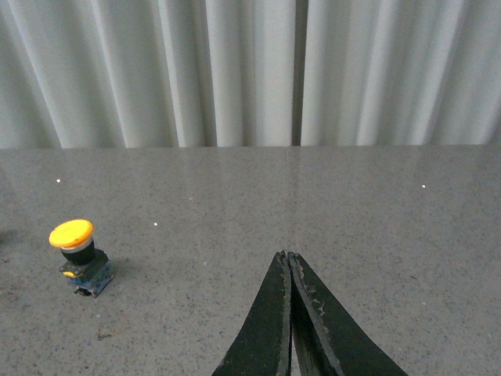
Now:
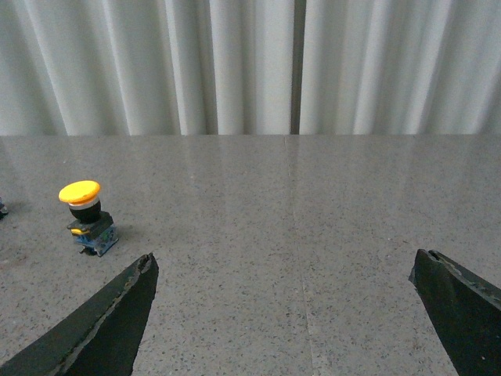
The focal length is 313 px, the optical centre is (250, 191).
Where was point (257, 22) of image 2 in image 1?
[257, 30]
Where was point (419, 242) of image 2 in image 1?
[428, 278]
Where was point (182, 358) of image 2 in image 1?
out of view
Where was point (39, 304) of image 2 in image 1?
[30, 357]
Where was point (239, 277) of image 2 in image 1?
[241, 322]
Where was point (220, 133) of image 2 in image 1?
[219, 145]
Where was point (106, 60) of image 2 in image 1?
[100, 70]
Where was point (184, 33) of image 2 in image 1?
[180, 42]
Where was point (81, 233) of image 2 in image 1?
[74, 276]
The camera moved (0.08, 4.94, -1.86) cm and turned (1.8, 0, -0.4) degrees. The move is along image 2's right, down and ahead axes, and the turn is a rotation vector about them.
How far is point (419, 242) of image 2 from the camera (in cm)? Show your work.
Match in image 1: (428, 278)
Lens distortion: small
Corrected for the turn = (428, 278) rotated by (-1.8, 0, 0.4) degrees = (429, 290)
Shift in y = 290 - 242 = 48 px
Pixels from centre = 290 - 191 = 99 px
Depth = (focal length * move down - pixels from centre * move ahead) / shift = (313 * 4.94 - 99 * (-1.86)) / 48 = (1546.22 - (-184.14)) / 48 = 1730.36 / 48 = 36.0 cm
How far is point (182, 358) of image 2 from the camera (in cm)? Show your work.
Match in image 1: out of view, so can't triangulate
Depth by eye ≈ 24.1 cm
